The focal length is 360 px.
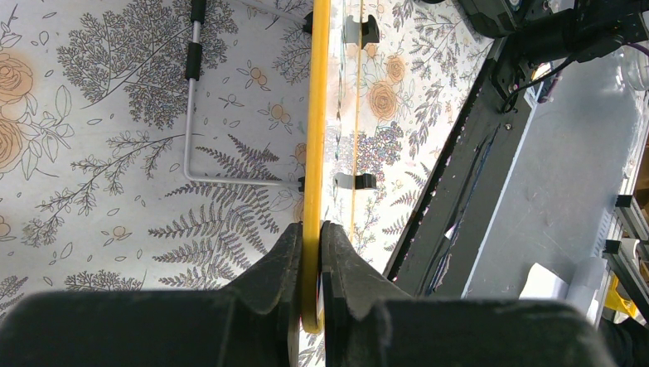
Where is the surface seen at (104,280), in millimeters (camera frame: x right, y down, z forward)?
(-152, 67, 243)

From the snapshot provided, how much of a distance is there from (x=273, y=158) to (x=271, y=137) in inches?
0.71

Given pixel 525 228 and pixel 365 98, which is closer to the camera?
pixel 365 98

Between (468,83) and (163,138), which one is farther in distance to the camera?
(468,83)

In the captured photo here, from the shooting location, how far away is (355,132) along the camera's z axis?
0.36 meters

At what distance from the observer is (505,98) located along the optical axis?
1.669ft

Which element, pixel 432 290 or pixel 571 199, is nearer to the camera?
pixel 432 290

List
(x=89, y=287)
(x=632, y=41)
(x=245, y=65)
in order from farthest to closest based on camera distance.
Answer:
1. (x=632, y=41)
2. (x=245, y=65)
3. (x=89, y=287)

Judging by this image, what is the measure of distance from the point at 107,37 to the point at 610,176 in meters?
0.91

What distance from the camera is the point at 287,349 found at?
8.1 centimetres

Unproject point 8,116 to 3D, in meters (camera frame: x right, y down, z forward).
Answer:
(-0.193, -0.041, 0.214)

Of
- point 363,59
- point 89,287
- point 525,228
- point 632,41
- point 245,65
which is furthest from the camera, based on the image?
point 525,228

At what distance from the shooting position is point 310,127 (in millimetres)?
125

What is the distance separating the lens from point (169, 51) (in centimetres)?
26.5

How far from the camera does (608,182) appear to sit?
2.430ft

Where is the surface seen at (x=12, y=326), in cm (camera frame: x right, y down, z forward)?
(-2.8, 1.3, 3.2)

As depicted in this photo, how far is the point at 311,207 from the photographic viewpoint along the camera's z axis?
0.400 feet

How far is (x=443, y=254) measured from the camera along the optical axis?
17.43 inches

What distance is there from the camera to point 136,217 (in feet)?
0.83

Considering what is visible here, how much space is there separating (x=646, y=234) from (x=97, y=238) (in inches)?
41.82

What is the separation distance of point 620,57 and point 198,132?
0.90 metres

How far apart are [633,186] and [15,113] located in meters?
1.10

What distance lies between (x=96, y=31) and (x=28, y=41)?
0.04 m
